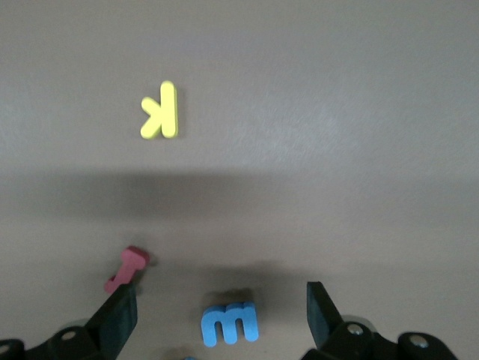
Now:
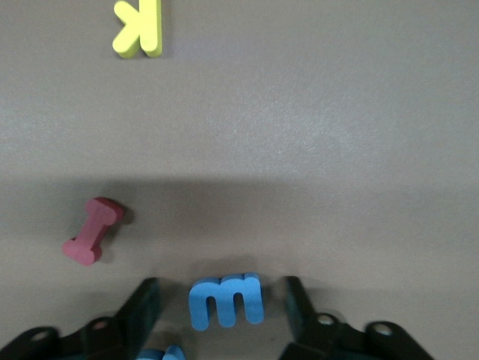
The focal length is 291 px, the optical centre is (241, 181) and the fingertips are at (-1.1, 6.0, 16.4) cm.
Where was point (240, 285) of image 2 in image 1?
[240, 313]
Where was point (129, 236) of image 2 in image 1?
[154, 275]
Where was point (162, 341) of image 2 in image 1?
[181, 355]
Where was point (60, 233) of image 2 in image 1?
[101, 274]
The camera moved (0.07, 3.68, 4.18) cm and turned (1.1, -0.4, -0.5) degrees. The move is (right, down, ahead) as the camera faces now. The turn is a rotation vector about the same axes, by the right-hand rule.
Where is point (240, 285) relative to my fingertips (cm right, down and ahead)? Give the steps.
In image 1: (240, 313)
Lens distortion: small
Without the rotation = (240, 313) rotated by (-1.1, 0.4, 0.5) degrees = (241, 320)
Disparity in y = 320 - 285 = 35 px
Pixels from centre = 320 - 181 = 139 px
Depth = (focal length * move down - pixels from centre * move ahead) / disparity = (291 * 3.68 - 139 * 4.18) / 35 = (1070.88 - 581.02) / 35 = 489.86 / 35 = 14.0 cm
Right of the camera = (x - centre x) * depth / focal length = (240 - 241) * 14.0 / 291 = 0.0 cm
Down from the camera = (y - centre y) * depth / focal length = (285 - 181) * 14.0 / 291 = 5.0 cm
Offset = (right, down, depth) - fingertips = (0.0, 5.0, 14.0) - (-1.1, 6.0, 16.4) = (1.1, -1.0, -2.4) cm
Is that point where the fingertips would close? maybe
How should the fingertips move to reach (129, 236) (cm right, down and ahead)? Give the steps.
In image 1: (154, 275)
Lens distortion: small
Without the rotation = (154, 275) rotated by (-1.1, 0.4, 0.5) degrees = (155, 280)
Disparity in y = 280 - 236 = 44 px
Pixels from centre = 280 - 181 = 99 px
Depth = (focal length * move down - pixels from centre * move ahead) / disparity = (291 * 3.68 - 99 * 4.18) / 44 = (1070.88 - 413.82) / 44 = 657.06 / 44 = 14.9 cm
Right of the camera = (x - centre x) * depth / focal length = (129 - 241) * 14.9 / 291 = -5.7 cm
Down from the camera = (y - centre y) * depth / focal length = (236 - 181) * 14.9 / 291 = 2.8 cm
Offset = (right, down, depth) - fingertips = (-5.7, 2.8, 14.9) - (-1.1, 6.0, 16.4) = (-4.6, -3.2, -1.5) cm
Is that point where the fingertips would close? no
